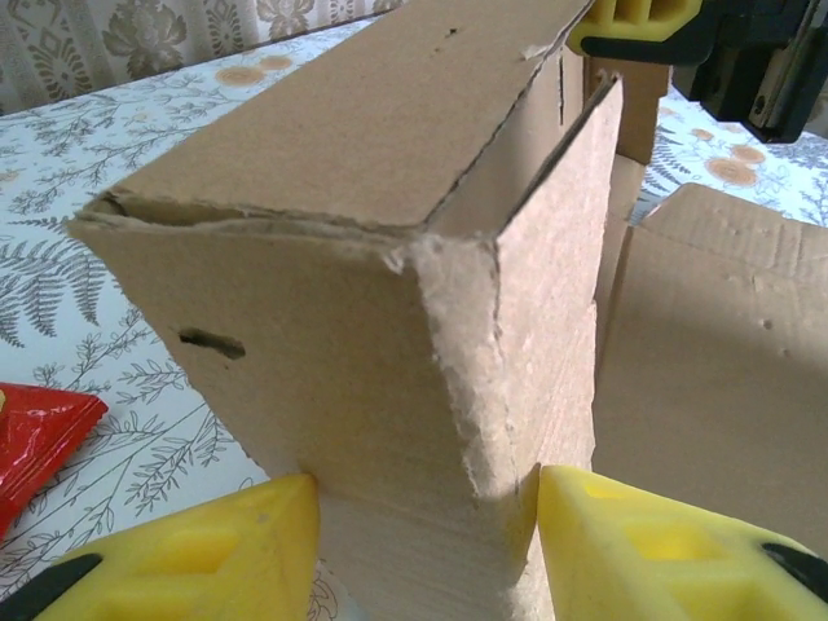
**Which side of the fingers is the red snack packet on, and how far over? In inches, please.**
5.4 inches to the left

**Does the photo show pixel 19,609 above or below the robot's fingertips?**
below

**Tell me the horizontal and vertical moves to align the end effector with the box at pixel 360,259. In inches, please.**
0.3 inches to the left; 2.2 inches up

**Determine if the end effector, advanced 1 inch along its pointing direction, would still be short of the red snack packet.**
yes

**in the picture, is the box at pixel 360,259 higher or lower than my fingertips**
higher

